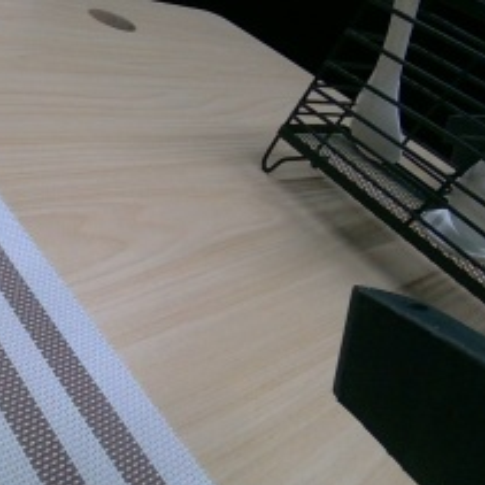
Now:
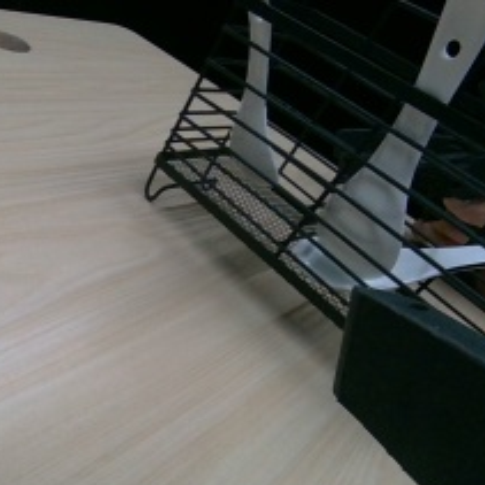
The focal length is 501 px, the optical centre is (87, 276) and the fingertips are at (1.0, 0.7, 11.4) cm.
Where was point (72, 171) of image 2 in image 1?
[192, 140]
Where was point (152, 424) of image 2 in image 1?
[301, 364]
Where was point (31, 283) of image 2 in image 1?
[175, 233]
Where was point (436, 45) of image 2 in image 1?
out of view
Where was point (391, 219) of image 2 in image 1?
out of view
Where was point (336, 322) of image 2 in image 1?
[471, 290]
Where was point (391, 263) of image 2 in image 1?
out of view
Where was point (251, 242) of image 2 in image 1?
[379, 210]
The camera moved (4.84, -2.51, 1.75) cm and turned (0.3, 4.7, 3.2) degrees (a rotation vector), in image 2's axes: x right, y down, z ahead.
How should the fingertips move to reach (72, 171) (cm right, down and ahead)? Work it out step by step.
Match in image 1: (192, 140)
Lens distortion: small
Without the rotation = (192, 140) rotated by (-0.3, -4.7, -3.2) degrees = (142, 140)
Shift in x = 142 − 72 = 70 px
Pixels from centre = 142 − 87 = 55 px
Depth = (focal length × move right − pixels from centre × move ahead) ÷ shift = (501 × 4.84 − 55 × 1.75) ÷ 70 = (2424.84 − 96.25) ÷ 70 = 2328.59 ÷ 70 = 33.3 cm
Right of the camera = (x − centre x) × depth ÷ focal length = (72 − 87) × 33.3 ÷ 501 = -1.0 cm
Down from the camera = (y − centre y) × depth ÷ focal length = (171 − 276) × 33.3 ÷ 501 = -7.0 cm
From the fingertips = (right, down, depth) − fingertips = (-1.0, -7.0, 33.3) − (1.0, 0.7, 11.4) = (-2.0, -7.7, 21.9) cm
Would closing now pinch that exact spot? no
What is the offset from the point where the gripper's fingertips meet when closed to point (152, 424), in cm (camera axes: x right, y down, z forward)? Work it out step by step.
Match in image 1: (301, 364)
Lens distortion: small
Without the rotation = (301, 364) rotated by (-0.3, -4.7, -3.2) degrees = (259, 353)
Shift in x = 259 − 152 = 107 px
Pixels from centre = 259 − 87 = 172 px
Depth = (focal length × move right − pixels from centre × move ahead) ÷ shift = (501 × 4.84 − 172 × 1.75) ÷ 107 = (2424.84 − 301) ÷ 107 = 2123.84 ÷ 107 = 19.8 cm
Right of the camera = (x − centre x) × depth ÷ focal length = (152 − 87) × 19.8 ÷ 501 = 2.6 cm
Down from the camera = (y − centre y) × depth ÷ focal length = (424 − 276) × 19.8 ÷ 501 = 5.8 cm
From the fingertips = (right, down, depth) − fingertips = (2.6, 5.8, 19.8) − (1.0, 0.7, 11.4) = (1.6, 5.1, 8.4) cm
Would closing now pinch that exact spot? no
